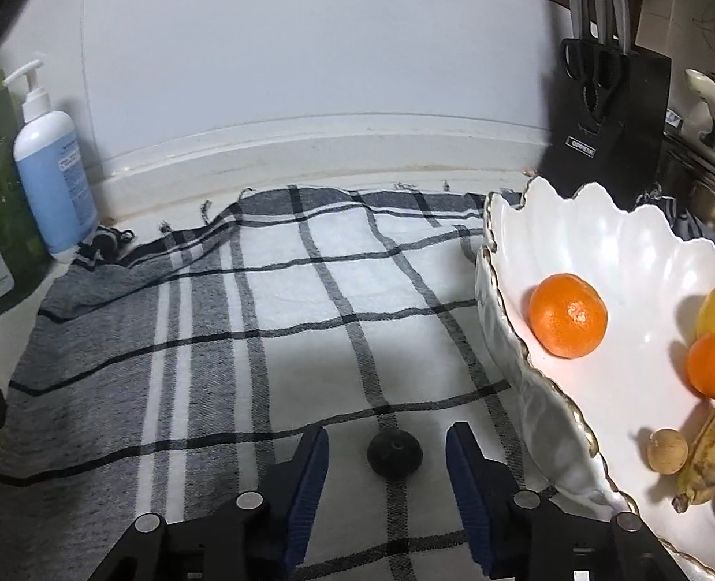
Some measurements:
How much distance separates the camera from the small dark fruit at (395, 455) (cm)?
=> ~13.3 centimeters
Estimate how far from the lens the bowl at (554, 242) is. (in cm)
=> ~20.3 centimeters
Estimate the real-world distance between the small dark fruit at (395, 455) and the bowl at (554, 242). (in cm)
=> ~16.5 centimeters
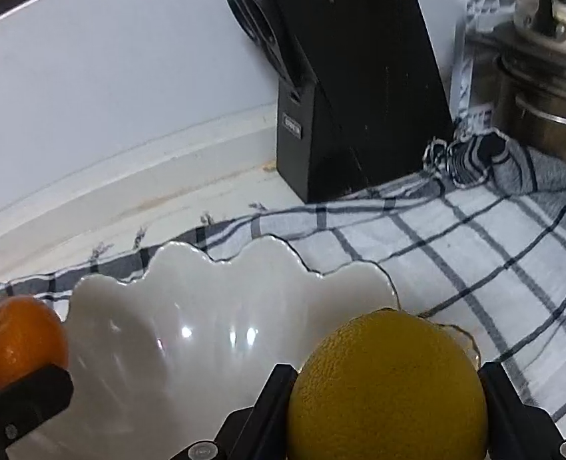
How much distance separates the camera from point (323, 125) (cm)?
=> ~32.8 centimeters
Estimate how far from the lens the big yellow citrus fruit at (386, 419) is. (in cm)
=> ~7.9 centimeters
Estimate the real-world distance between the black knife block at (358, 72) and the big yellow citrus fruit at (386, 419). (in cm)
=> ~28.3 centimeters
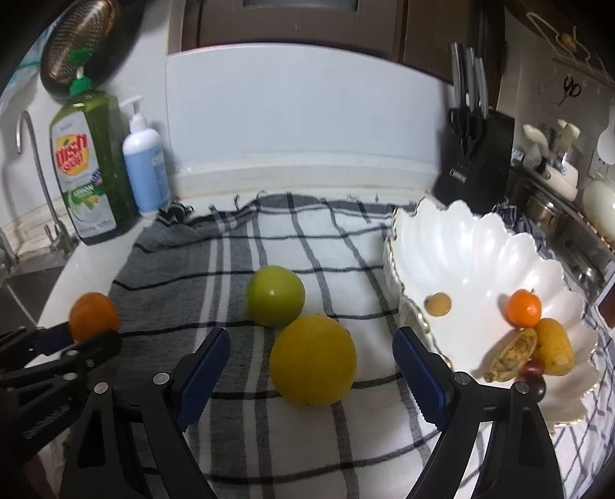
How much distance separates the camera from the green apple at (275, 296) (cm)?
=> ~16.7 centimeters
Estimate how far from the lens the white scalloped bowl at (472, 246) is. (in cm)
=> ~25.4 centimeters
Estimate the real-world distance between the white scalloped bowl at (472, 246) and the green apple at (275, 296). (in cm)
=> ~25.4 centimeters
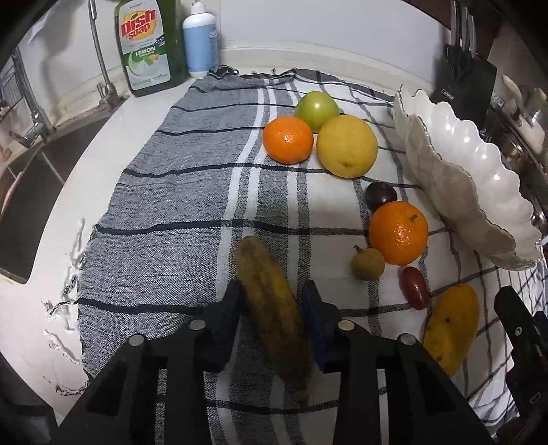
How much distance separates the camera from the cloth at (164, 192) (cm)?
=> ~16.0 centimeters
Estimate how far from the lens point (320, 221) is. (in cm)
=> ~15.7 centimeters
Estimate the real-world distance between point (152, 212) and the cloth at (164, 192). (in cm)
=> ~2.1 centimeters
